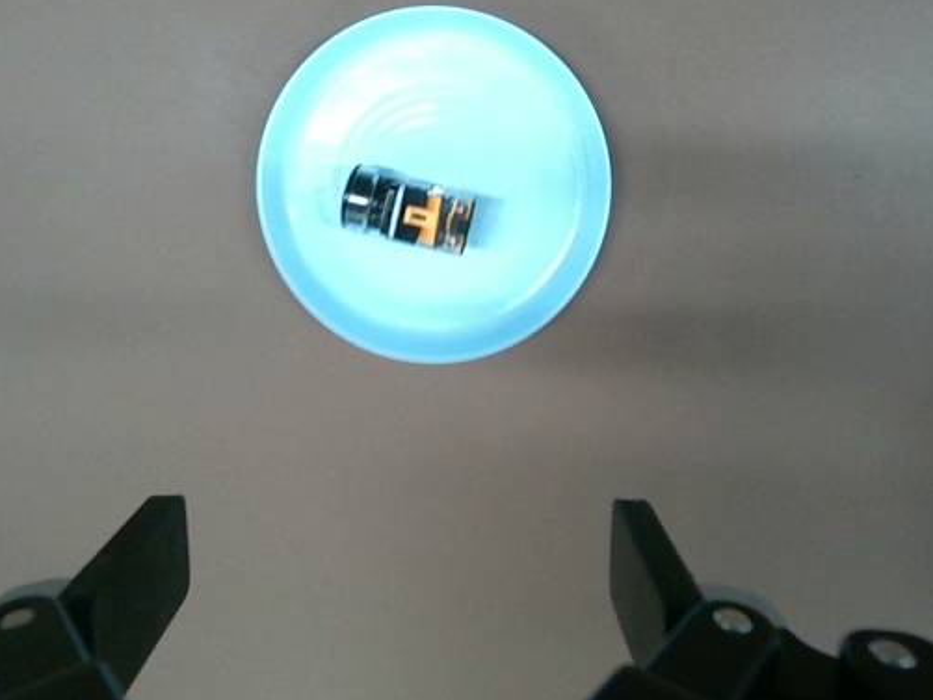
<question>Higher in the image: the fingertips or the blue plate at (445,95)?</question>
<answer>The blue plate at (445,95) is higher in the image.</answer>
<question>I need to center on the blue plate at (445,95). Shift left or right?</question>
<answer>Should be right.</answer>
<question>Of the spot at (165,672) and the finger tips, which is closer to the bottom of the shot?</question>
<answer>The spot at (165,672) is closer to the bottom edge than the finger tips.</answer>
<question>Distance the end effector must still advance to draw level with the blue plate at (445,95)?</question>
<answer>Looks like 22.5 cm.</answer>
